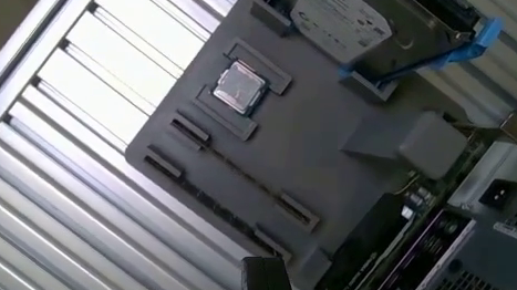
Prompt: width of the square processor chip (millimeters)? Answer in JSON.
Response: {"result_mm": 36}

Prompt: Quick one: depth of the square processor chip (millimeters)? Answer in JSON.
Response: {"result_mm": 351}

